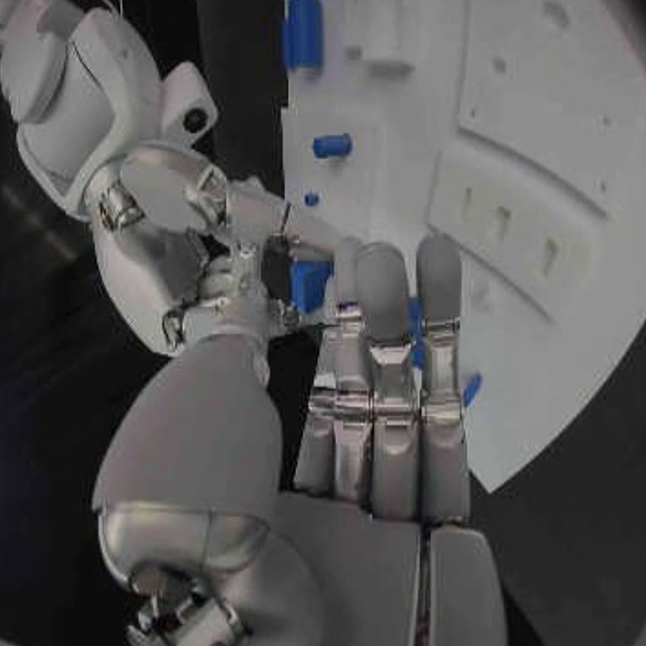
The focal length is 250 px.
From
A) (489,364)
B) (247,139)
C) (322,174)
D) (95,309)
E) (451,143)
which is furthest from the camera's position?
(95,309)

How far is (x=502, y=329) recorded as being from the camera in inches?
6.65

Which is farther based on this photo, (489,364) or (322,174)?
(322,174)

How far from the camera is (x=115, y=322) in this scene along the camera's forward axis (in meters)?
0.880

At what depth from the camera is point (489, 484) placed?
21.8cm

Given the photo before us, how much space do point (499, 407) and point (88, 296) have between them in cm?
164.0

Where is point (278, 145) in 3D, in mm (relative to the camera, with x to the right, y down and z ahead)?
(-59, -210, 329)

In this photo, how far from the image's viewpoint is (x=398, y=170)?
198 millimetres

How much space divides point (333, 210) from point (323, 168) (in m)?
0.038

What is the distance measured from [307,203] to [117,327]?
42.05 inches

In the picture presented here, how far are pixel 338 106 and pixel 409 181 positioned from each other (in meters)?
0.098

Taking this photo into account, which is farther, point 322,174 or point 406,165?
point 322,174

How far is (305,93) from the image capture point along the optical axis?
0.242 m

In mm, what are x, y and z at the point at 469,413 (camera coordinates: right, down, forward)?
(149, 68, 221)

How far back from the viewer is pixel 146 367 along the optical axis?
0.746 metres

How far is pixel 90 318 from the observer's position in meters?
0.890

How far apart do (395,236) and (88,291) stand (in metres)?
1.552

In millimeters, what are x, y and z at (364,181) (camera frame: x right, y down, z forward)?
(40, -105, 220)

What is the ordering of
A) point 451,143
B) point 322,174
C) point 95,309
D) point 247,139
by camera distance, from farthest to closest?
point 95,309, point 247,139, point 322,174, point 451,143

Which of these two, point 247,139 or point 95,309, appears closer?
point 247,139

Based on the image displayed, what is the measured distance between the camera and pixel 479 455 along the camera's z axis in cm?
22.4

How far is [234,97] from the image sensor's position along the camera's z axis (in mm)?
366

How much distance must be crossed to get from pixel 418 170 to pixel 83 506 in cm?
94.9
